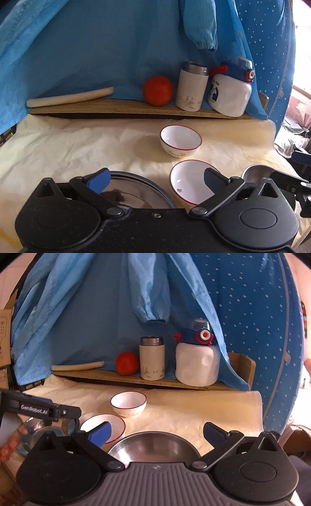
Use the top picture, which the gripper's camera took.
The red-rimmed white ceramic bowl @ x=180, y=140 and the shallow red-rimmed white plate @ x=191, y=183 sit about 11.8 cm from each other.
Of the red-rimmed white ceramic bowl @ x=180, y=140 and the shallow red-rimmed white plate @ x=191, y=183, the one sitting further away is the red-rimmed white ceramic bowl.
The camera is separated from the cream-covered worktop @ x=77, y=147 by 27.5 cm.
